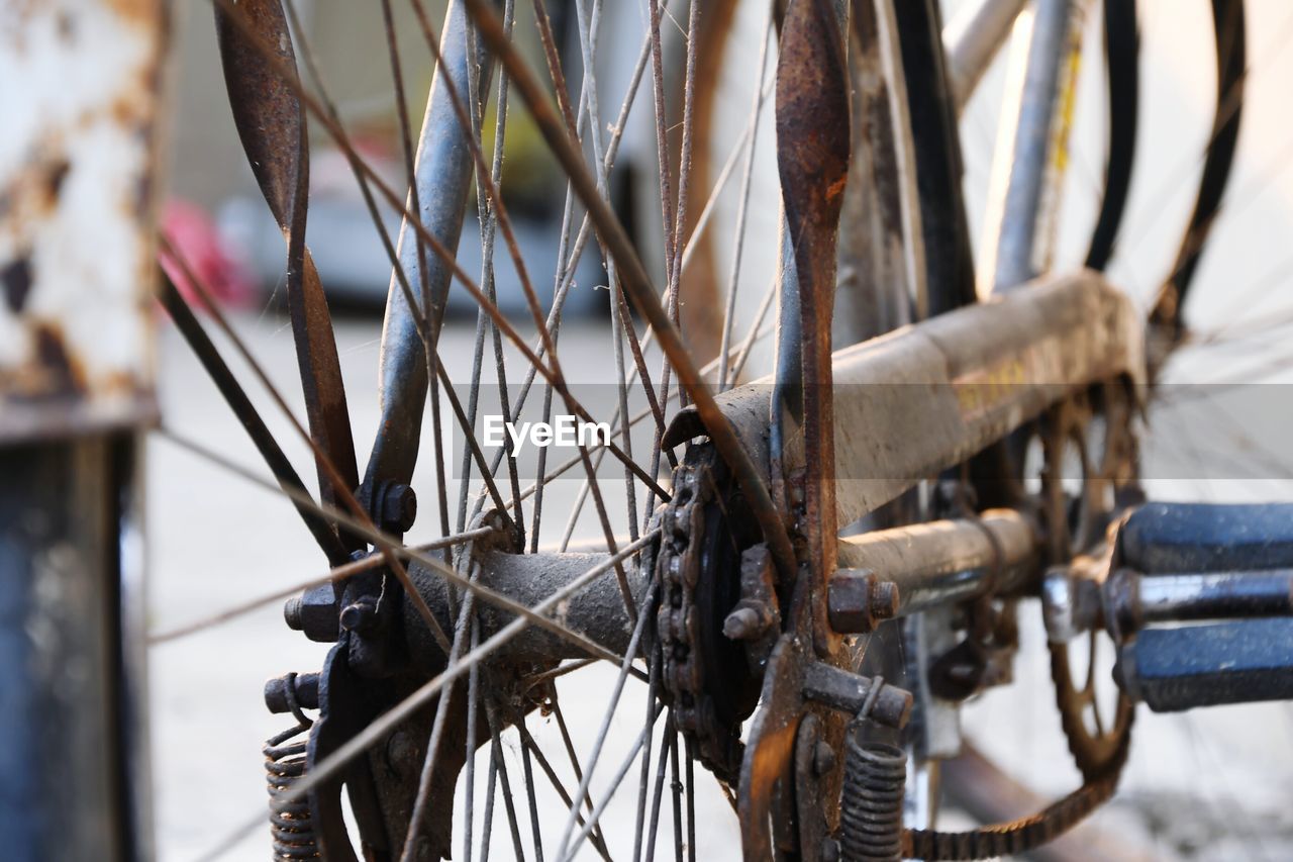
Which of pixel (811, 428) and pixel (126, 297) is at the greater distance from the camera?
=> Pixel (811, 428)
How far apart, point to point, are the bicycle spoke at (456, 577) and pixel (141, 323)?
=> 12.9 cm
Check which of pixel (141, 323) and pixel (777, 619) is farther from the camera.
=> Pixel (777, 619)
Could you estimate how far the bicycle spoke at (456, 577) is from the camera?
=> 56.0 cm
